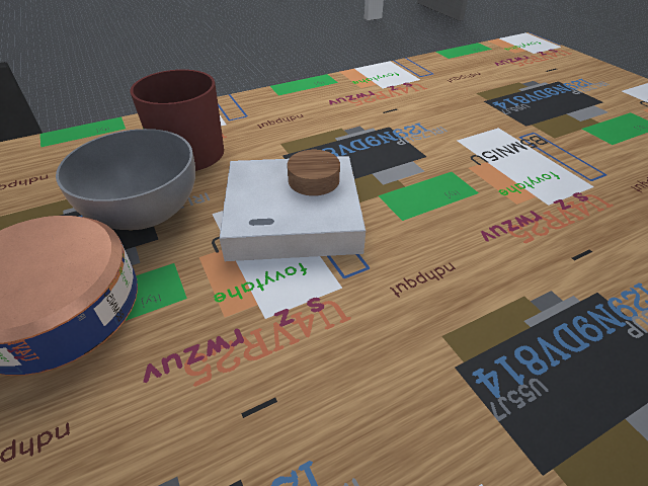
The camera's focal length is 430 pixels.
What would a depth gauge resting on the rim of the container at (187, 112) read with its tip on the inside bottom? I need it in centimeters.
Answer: 5.3
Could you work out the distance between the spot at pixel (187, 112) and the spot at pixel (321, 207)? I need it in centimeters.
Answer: 11.9
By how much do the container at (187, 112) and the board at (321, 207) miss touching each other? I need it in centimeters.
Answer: 3.1
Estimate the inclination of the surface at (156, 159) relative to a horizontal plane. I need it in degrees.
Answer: 64
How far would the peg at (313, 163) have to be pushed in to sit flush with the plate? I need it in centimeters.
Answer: 1.3
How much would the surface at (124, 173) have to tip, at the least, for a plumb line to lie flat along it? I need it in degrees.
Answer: 37
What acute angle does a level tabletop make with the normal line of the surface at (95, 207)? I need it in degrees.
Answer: 2
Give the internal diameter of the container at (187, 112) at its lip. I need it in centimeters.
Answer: 5.6
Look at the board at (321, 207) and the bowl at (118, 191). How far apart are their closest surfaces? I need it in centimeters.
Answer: 2.1
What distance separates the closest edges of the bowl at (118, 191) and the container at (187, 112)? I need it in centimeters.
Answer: 0.6
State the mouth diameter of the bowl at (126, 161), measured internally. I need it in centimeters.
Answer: 7.8
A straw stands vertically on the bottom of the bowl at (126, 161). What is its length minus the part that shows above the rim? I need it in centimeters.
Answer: 3.8
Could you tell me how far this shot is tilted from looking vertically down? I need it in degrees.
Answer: 46
